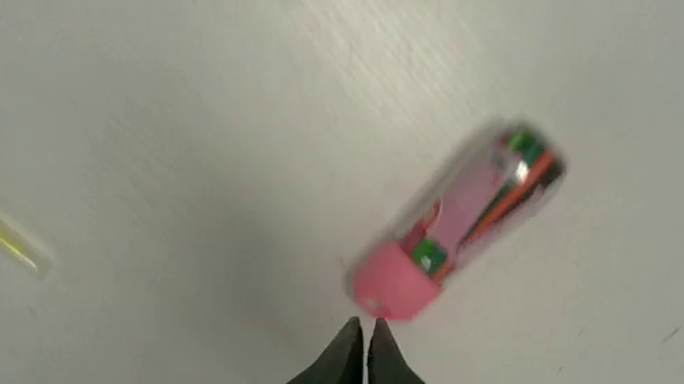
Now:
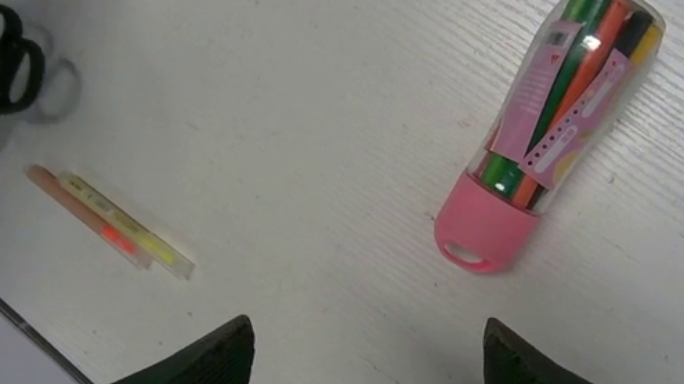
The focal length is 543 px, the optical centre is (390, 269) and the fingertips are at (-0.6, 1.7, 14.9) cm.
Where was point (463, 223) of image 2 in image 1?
[387, 283]
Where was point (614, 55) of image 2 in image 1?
[537, 189]
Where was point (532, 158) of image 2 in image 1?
[458, 247]
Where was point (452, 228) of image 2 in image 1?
[373, 283]
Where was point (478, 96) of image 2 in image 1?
[405, 164]
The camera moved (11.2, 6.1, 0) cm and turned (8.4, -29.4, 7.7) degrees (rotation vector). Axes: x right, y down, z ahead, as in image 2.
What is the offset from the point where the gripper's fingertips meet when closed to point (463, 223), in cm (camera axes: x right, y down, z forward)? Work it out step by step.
Match in image 1: (387, 283)
Lens distortion: small
With the camera's turn undone = (387, 283) rotated by (-8.4, 29.4, -7.7) degrees = (703, 352)
Parallax in x = 703 − 463 = 240 px
Pixels from centre = 703 − 390 = 313 px
Depth = (focal length × move right − pixels from centre × move ahead) ÷ parallax = (543 × 11.2 − 313 × 0) ÷ 240 = (6081.6 − 0) ÷ 240 = 6081.6 ÷ 240 = 25.3 cm
Right of the camera = (x − centre x) × depth ÷ focal length = (463 − 390) × 25.3 ÷ 543 = 3.4 cm
Down from the camera = (y − centre y) × depth ÷ focal length = (223 − 269) × 25.3 ÷ 543 = -2.1 cm
Offset = (right, down, depth) − fingertips = (3.4, -2.1, 25.3) − (-0.6, 1.7, 14.9) = (4.0, -3.8, 10.4) cm
Between the fingers? no
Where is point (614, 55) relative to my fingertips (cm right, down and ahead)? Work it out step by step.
Match in image 1: (537, 189)
Lens distortion: small
With the camera's turn undone = (537, 189) rotated by (-8.4, 29.4, -7.7) degrees = (904, 209)
Parallax in x = 904 − 614 = 290 px
Pixels from centre = 904 − 390 = 514 px
Depth = (focal length × move right − pixels from centre × move ahead) ÷ parallax = (543 × 11.2 − 514 × 0) ÷ 290 = (6081.6 − 0) ÷ 290 = 6081.6 ÷ 290 = 21.0 cm
Right of the camera ≈ 8.8 cm
Down from the camera ≈ -8.4 cm
Offset = (right, down, depth) − fingertips = (8.8, -8.4, 21.0) − (-0.6, 1.7, 14.9) = (9.4, -10.1, 6.1) cm
Between the fingers? no
